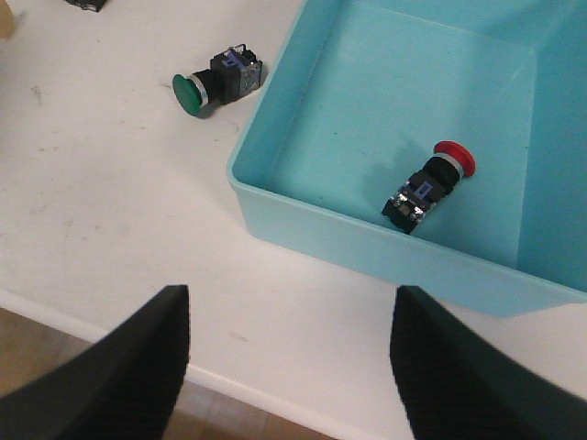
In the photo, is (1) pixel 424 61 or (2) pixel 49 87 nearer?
(2) pixel 49 87

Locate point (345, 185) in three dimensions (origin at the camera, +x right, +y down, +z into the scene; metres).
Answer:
(0.048, -0.021, 0.394)

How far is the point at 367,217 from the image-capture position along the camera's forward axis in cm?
38.3

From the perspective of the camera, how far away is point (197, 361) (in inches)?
12.92

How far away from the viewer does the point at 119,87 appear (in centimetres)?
42.5

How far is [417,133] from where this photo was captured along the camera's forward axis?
42.2 cm

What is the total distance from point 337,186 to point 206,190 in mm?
112

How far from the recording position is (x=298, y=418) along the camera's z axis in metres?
0.32

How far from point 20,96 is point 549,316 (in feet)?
1.60

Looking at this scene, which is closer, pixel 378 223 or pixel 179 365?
pixel 179 365

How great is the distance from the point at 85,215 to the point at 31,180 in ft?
0.19

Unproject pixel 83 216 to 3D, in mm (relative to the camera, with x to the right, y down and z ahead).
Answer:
(-167, 6, 368)

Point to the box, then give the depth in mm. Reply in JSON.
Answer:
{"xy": [367, 240], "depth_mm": 291}

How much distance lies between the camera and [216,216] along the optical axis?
0.38 meters

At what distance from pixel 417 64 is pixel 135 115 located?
0.919ft

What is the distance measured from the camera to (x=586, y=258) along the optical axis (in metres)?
0.29

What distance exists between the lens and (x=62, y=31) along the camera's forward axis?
1.466 ft

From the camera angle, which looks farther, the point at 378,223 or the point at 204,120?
the point at 204,120
